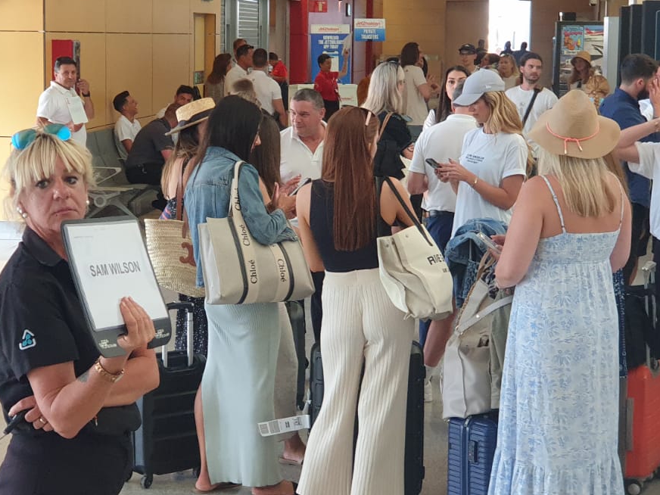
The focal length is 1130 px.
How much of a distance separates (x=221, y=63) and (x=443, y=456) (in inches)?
353

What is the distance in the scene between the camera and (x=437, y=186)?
5830 mm

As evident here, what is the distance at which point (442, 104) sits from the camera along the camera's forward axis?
32.8 feet

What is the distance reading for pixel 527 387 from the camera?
360 cm

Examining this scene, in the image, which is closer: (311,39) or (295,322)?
(295,322)

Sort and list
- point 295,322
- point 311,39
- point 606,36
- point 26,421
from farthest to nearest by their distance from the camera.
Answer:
1. point 311,39
2. point 606,36
3. point 295,322
4. point 26,421

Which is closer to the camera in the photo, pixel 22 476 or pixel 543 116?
pixel 22 476

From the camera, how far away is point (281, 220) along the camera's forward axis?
13.8ft

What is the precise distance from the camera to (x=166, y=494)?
447cm

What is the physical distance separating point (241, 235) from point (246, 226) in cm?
5

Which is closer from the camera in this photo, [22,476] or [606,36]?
[22,476]

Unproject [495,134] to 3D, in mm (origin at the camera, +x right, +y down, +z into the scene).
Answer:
(791, -543, 5469)

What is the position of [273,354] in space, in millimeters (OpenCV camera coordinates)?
(-216, 410, 4321)

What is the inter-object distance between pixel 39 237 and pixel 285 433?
87.3 inches

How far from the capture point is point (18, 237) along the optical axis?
33.4 ft

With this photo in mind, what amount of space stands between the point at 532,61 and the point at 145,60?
5830 millimetres

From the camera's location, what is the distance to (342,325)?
4000 mm

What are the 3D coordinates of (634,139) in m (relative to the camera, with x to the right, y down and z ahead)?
(1.36, -0.48, 5.14)

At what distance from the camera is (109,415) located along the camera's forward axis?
7.67ft

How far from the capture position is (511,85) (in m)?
21.0

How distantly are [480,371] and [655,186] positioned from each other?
161 centimetres

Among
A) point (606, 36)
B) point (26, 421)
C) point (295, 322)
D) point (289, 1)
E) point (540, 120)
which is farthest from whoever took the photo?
point (289, 1)

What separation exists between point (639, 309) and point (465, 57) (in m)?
13.1
